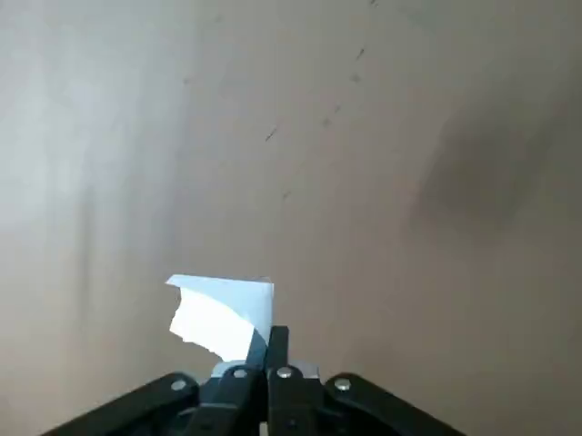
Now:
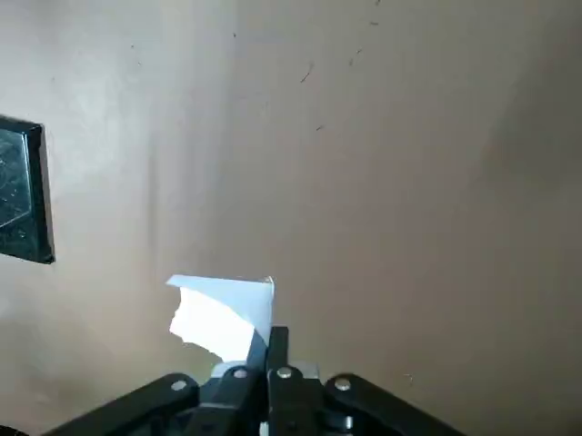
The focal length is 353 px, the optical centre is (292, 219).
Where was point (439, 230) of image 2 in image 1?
[428, 320]
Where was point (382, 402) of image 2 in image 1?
on the gripper
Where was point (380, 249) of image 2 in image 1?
[356, 338]
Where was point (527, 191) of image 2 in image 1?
[535, 283]
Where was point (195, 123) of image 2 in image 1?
[138, 179]
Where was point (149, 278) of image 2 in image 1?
[80, 352]
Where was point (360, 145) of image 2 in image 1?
[335, 218]
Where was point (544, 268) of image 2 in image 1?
[553, 372]
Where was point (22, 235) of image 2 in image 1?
out of view
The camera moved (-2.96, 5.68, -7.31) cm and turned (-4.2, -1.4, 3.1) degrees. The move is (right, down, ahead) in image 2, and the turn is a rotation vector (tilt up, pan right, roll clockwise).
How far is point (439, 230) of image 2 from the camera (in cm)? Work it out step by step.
Same point in image 1: (428, 320)
Lens distortion: small
Without the rotation = (428, 320) rotated by (4.2, 1.4, -3.1) degrees = (440, 286)
Disparity in y = 286 − 230 = 56 px
Pixels from centre = 286 − 219 = 67 px
Depth = (focal length × move down − pixels from centre × move ahead) ÷ disparity = (353 × 5.68 − 67 × (-7.31)) ÷ 56 = (2005.04 − (-489.77)) ÷ 56 = 2494.81 ÷ 56 = 44.6 cm
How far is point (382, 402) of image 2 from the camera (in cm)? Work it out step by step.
Same point in image 1: it moves with the camera, so can't triangulate
Depth by eye ≈ 9.3 cm
